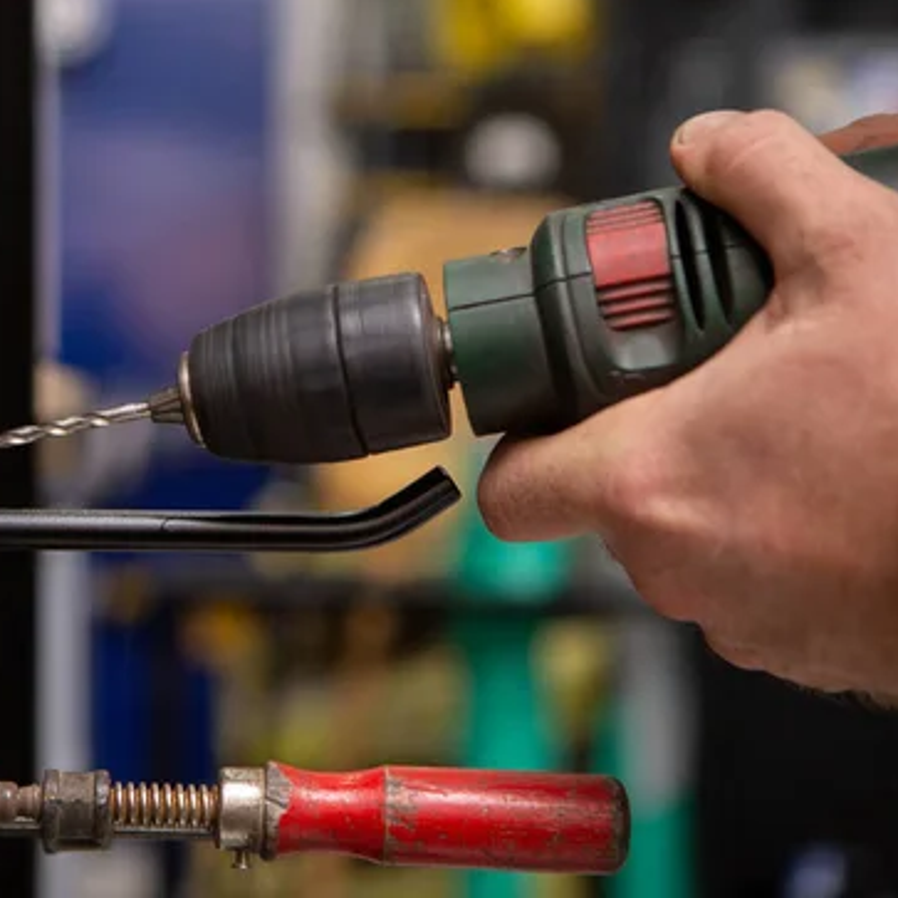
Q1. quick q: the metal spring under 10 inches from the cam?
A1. Nope.

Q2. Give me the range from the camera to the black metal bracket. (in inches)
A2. 23.8 inches.

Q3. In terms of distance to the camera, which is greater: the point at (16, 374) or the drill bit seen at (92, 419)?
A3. The point at (16, 374).

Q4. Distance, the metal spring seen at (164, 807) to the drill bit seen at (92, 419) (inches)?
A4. 4.0 inches.

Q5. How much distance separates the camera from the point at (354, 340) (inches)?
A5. 22.8 inches.

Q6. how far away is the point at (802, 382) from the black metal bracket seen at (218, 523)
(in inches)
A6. 6.1 inches.

